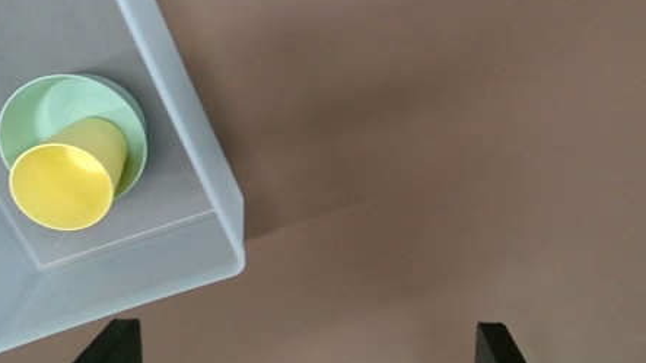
Determine if the end effector, advanced 16 cm along its pointing direction, would still be short of the bin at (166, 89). Return JSON. -> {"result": true}
is the bin more right than the gripper fingers
Return JSON. -> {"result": false}
Do you know how far the fingertips are from the cup (centimeters)? Return JSON. -> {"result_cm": 36.5}
Does the bowl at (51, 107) lie left or right of the jaws? Return JSON. -> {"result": "left"}
